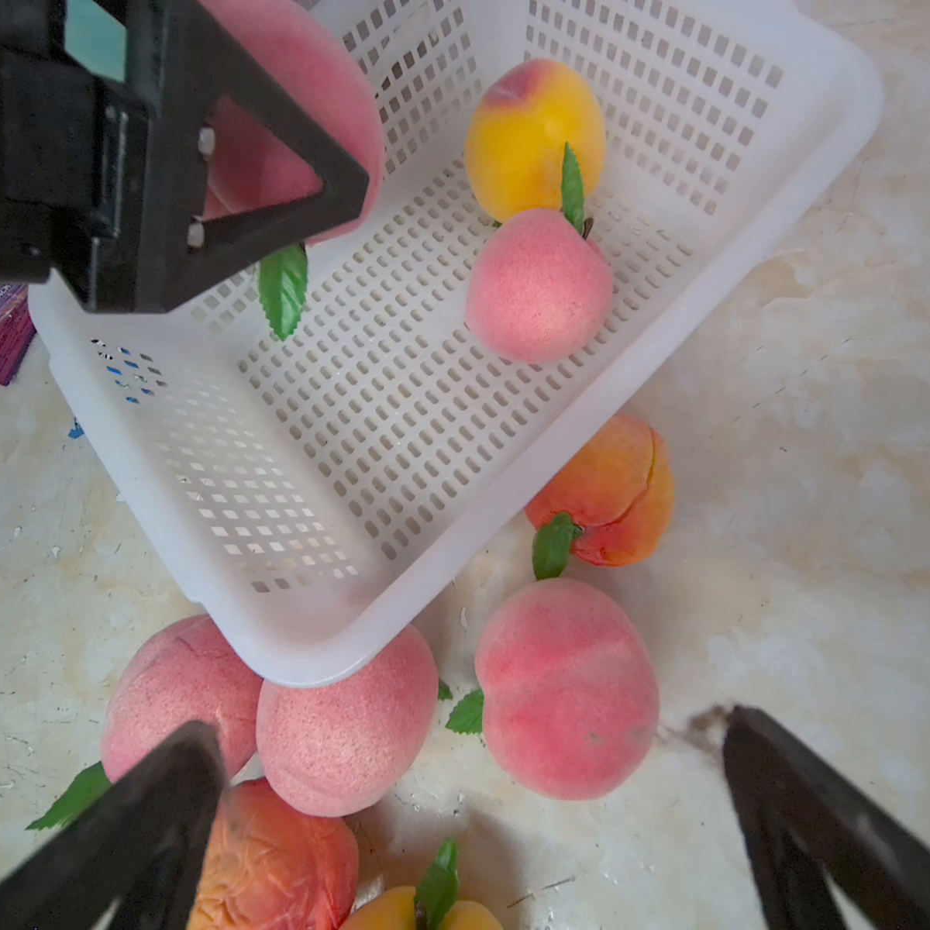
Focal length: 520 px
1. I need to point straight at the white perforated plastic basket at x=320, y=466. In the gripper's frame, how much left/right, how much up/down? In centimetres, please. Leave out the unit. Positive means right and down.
[-9.5, 6.4]
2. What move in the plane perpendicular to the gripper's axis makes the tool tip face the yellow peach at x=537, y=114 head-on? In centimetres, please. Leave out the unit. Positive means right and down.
[3.3, -11.3]
